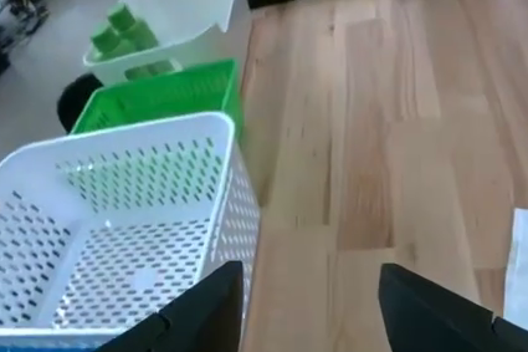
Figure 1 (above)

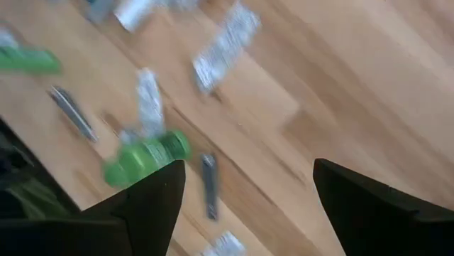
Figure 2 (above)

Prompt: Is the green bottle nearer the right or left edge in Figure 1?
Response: left

